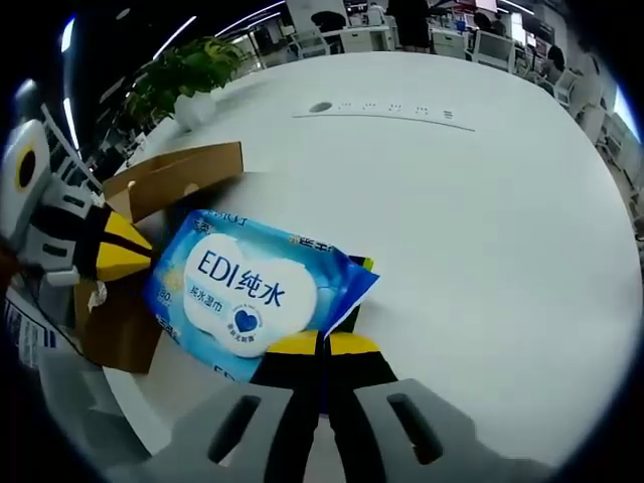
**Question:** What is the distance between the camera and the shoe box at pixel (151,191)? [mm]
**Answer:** 139

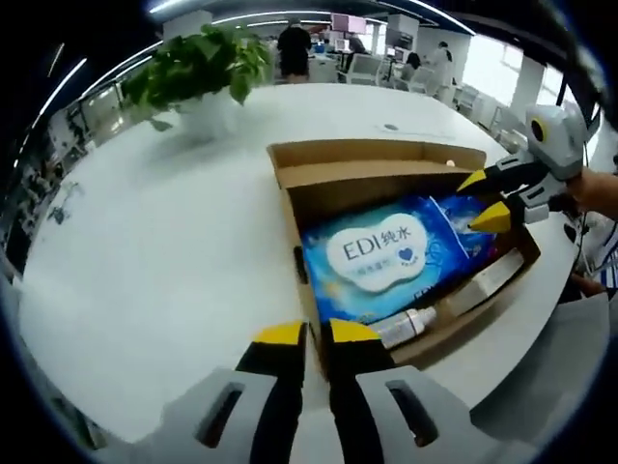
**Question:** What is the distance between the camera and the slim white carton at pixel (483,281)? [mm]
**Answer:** 146

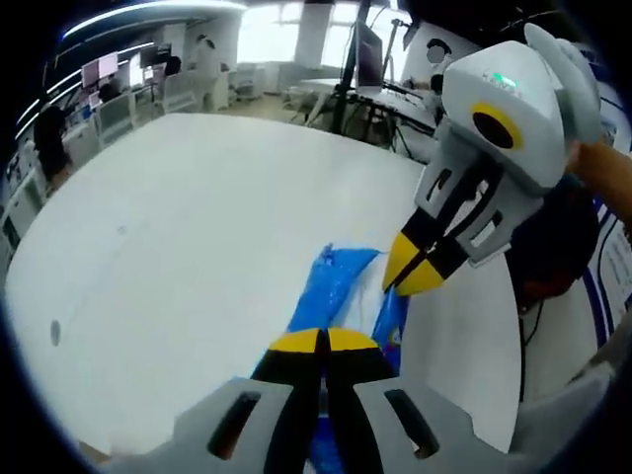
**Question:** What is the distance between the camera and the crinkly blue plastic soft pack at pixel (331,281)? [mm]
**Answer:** 157

